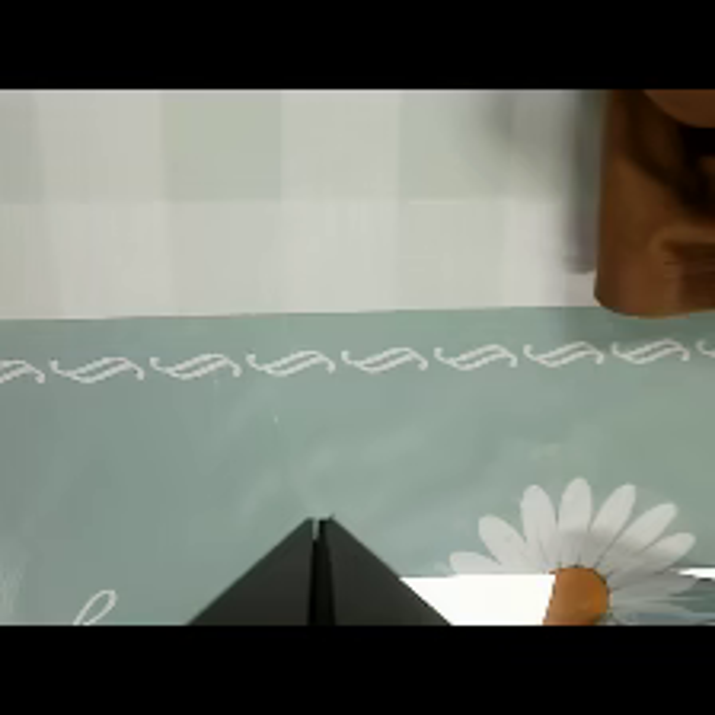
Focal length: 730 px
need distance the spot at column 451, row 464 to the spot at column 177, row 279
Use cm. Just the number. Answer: 14.0
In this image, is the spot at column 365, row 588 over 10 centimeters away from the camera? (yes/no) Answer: yes
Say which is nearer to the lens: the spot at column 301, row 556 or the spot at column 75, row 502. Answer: spot at column 301, row 556
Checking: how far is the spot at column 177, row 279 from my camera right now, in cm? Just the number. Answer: 28.3
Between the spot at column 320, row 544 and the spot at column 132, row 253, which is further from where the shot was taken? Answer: spot at column 132, row 253
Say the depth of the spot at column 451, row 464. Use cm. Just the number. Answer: 31.9
